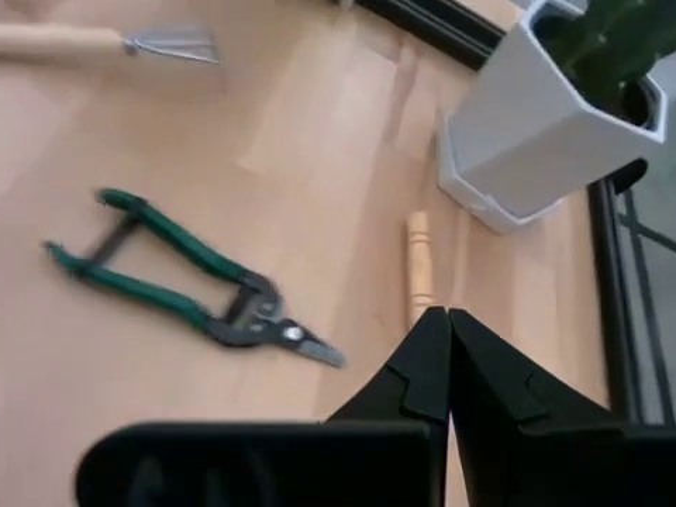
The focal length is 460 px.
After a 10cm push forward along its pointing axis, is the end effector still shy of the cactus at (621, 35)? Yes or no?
yes
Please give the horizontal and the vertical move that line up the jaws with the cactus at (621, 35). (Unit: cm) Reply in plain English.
Roughly 12.5cm to the right and 8.3cm up.
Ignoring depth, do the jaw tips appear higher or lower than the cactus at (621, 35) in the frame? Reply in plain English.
The jaw tips are lower in the frame.
